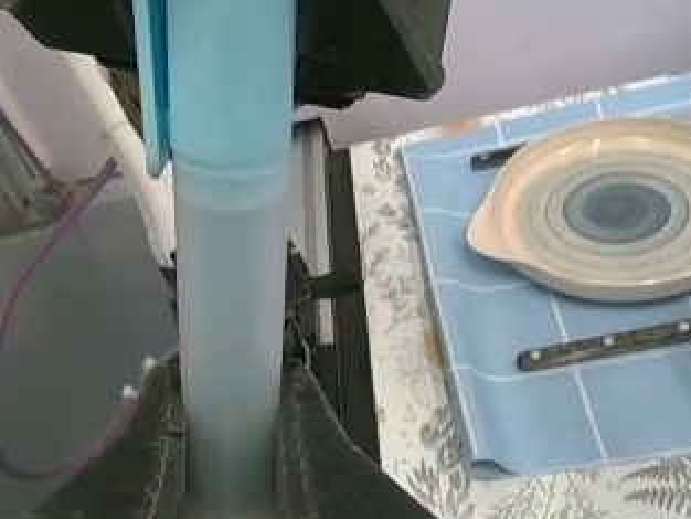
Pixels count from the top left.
**Please give distance of the spot at pixel (347, 146) from the spot at pixel (517, 29). Report lengths in inches.**
Around 7.4 inches.

**Please give distance of the spot at pixel (371, 272) from the spot at pixel (347, 339). Report lengths in inches.**
I get 2.6 inches.

**the spot at pixel (347, 146) or the spot at pixel (371, 272) nearer to camera**
the spot at pixel (371, 272)

**The spot at pixel (270, 166) and the spot at pixel (347, 339): which one is nearer to the camera?**
The spot at pixel (270, 166) is closer to the camera.

**Give me the range from the camera to the spot at pixel (517, 29). Report lengths in inches.**
It's 30.8 inches away.

**Range to the spot at pixel (312, 210) in inches?**
Roughly 29.7 inches from the viewpoint.

**camera to the spot at pixel (38, 164) distance pls
Report lengths in inches.**
Estimated at 31.5 inches.

